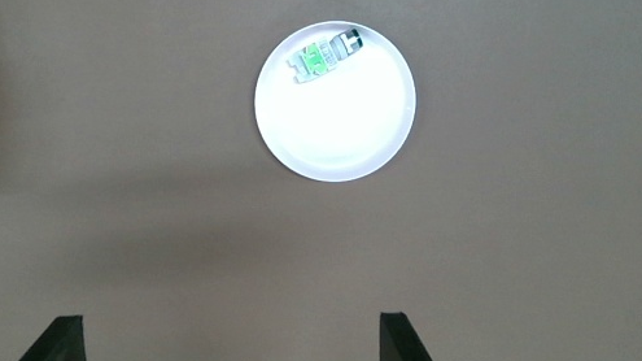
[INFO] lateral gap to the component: Right by 2.9 inches.
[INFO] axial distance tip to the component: 16.1 inches.
